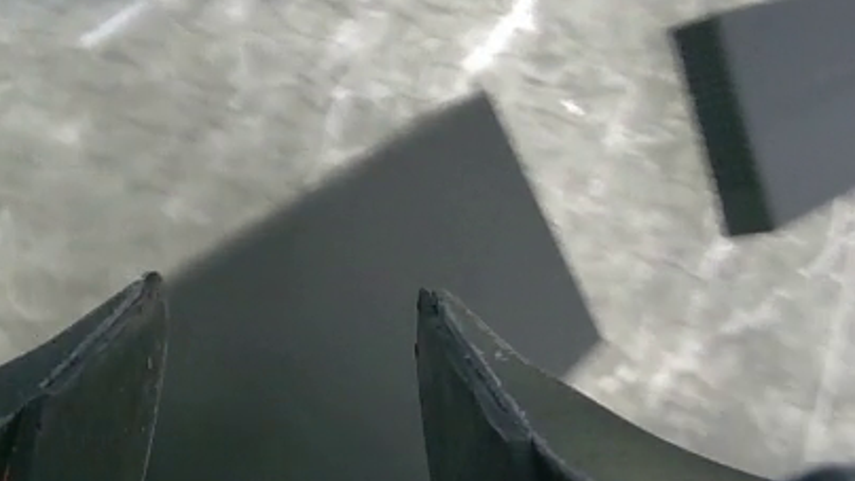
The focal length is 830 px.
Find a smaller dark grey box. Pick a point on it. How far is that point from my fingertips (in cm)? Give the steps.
Where the fingertips would meet: pixel (289, 303), depth ≈ 14.9 cm
Smaller dark grey box: pixel (803, 113), depth ≈ 37.8 cm
Ahead = object depth − fingertip depth = 37.8 − 14.9 = 22.9 cm
Right of the fingertips ≈ 22.7 cm
Down from the fingertips ≈ -6.0 cm
Total distance = √(ahead² + right² + down²) = √(22.9² + 22.7² + (-6.0)²) = 32.8 cm
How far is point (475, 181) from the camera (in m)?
0.268
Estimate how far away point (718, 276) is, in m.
0.370
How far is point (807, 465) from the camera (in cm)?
38.9
